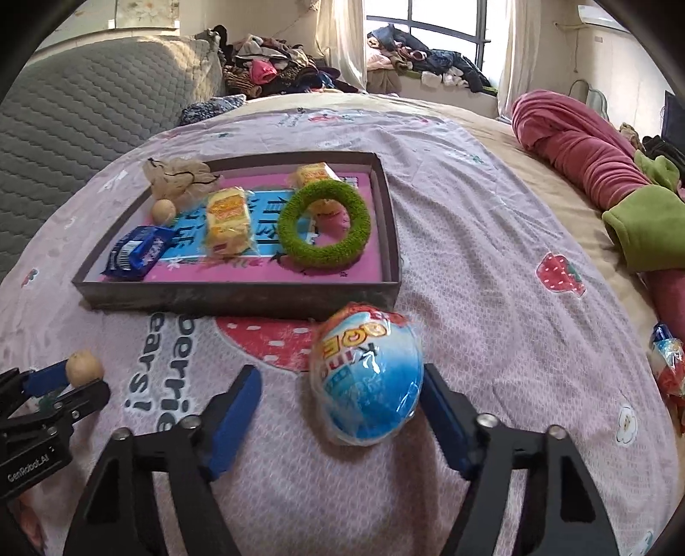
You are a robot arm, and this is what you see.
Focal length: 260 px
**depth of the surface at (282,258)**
204 millimeters.

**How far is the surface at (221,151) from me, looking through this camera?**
379 millimeters.

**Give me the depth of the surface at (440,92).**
1824 millimeters.

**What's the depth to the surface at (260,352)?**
151 millimeters.

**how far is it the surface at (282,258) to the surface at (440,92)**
2754 millimeters.

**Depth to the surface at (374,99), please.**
976 millimeters.

